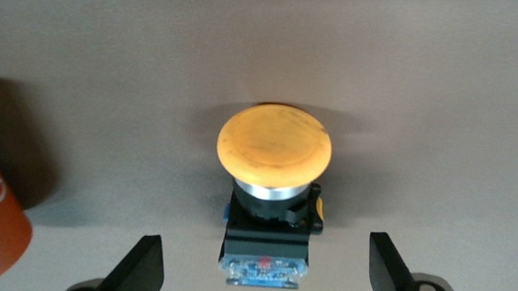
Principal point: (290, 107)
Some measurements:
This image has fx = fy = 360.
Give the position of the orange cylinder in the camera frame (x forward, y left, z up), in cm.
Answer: (14.9, 11.7, -5.2)
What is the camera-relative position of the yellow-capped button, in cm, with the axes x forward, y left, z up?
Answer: (11.7, 0.6, -1.2)
